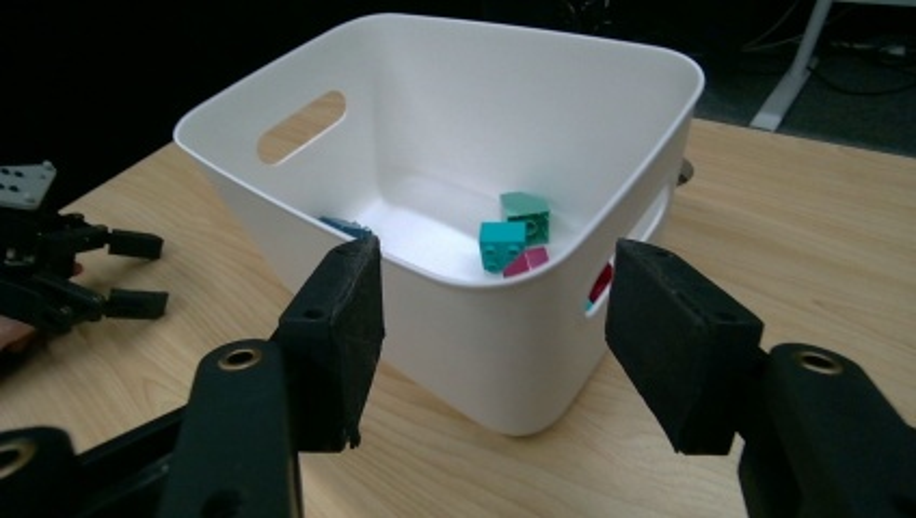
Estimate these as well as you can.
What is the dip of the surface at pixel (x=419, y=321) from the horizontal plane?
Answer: 87°
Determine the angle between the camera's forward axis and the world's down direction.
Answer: 44°
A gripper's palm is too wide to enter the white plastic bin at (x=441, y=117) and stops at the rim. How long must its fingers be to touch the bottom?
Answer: 14.1 cm
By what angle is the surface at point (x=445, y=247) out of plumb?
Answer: 88°
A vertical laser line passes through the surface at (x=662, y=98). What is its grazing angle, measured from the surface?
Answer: 6°
